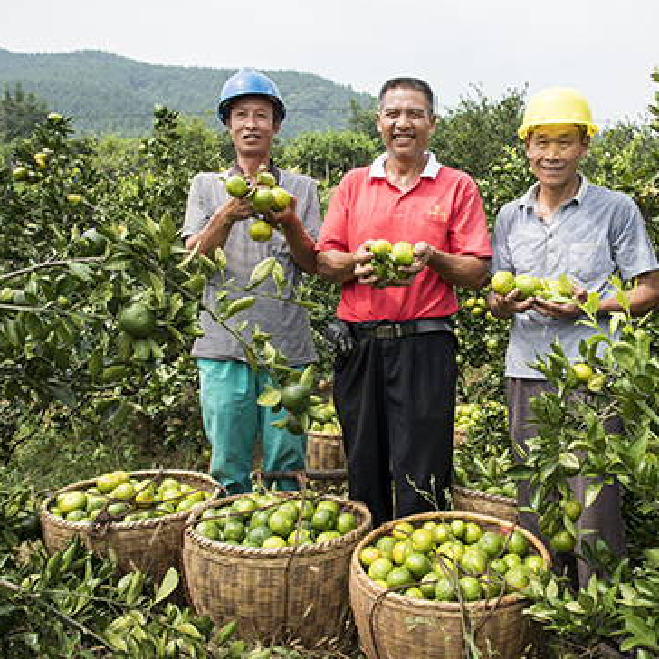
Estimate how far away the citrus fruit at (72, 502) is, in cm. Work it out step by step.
Endpoints: (55, 502), (86, 502)
Real size: about 15.4 cm
Size in pixels = 86 - 55 = 31 px
Focal length: about 610 px
Depth = focal length * real size / size in pixels = 610 * 15.4 / 31 = 303.0 cm
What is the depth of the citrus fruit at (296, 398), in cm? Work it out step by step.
Endpoints: (280, 393), (311, 393)
Real size: about 6.8 cm
Size in pixels = 311 - 280 = 31 px
Depth = focal length * real size / size in pixels = 610 * 6.8 / 31 = 133.8 cm
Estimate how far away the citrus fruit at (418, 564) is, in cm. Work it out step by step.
Endpoints: (408, 554), (425, 574)
Real size: about 10.2 cm
Size in pixels = sqrt((425 - 408)^2 + (574 - 554)^2) = 26 px
Depth = focal length * real size / size in pixels = 610 * 10.2 / 26 = 239.3 cm
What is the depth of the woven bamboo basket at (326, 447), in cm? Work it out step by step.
Endpoints: (306, 450), (344, 450)
Real size: about 26.2 cm
Size in pixels = 344 - 306 = 38 px
Depth = focal length * real size / size in pixels = 610 * 26.2 / 38 = 420.6 cm
